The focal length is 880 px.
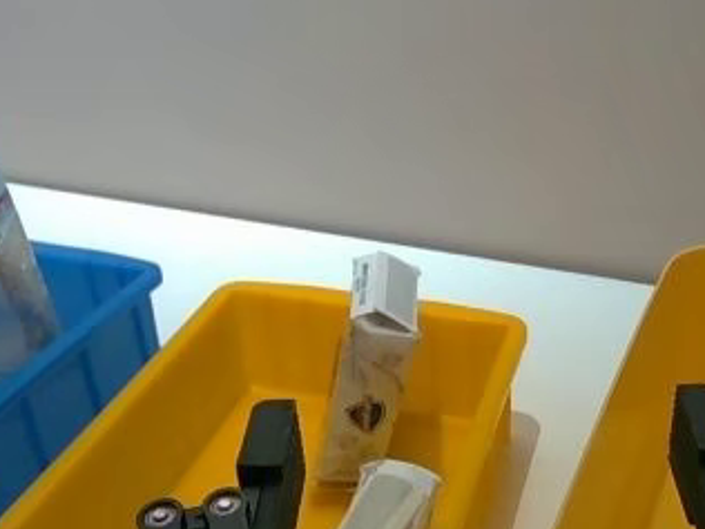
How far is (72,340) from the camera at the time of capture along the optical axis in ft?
1.549

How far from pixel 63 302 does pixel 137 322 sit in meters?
0.062

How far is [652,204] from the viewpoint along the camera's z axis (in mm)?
587

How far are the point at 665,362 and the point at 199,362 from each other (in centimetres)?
24.5

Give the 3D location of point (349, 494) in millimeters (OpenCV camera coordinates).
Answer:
(-1, 117, 445)

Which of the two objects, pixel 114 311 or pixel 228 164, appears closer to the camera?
pixel 114 311

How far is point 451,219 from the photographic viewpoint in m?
0.659

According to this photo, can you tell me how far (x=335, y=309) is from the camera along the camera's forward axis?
0.488 meters

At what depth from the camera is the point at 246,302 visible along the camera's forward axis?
509mm

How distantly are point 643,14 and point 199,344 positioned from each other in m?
0.328

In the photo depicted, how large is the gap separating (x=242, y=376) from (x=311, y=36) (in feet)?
0.822

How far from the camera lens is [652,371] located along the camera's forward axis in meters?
0.391

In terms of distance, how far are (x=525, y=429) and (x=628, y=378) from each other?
15.1 centimetres

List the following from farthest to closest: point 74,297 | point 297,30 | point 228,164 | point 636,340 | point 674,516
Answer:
point 228,164 → point 297,30 → point 74,297 → point 674,516 → point 636,340

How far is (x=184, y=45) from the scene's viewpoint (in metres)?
0.676

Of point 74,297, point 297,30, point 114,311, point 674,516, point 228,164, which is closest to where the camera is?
point 674,516

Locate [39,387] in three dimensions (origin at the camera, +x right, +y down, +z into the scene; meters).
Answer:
(-0.156, 0.062, 0.456)

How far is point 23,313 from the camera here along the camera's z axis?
19.59 inches

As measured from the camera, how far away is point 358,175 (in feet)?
2.209

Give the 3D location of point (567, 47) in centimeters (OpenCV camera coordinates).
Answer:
(13.8, -13.9, 55.5)

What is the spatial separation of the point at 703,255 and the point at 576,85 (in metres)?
0.190

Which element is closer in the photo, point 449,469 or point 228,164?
point 449,469
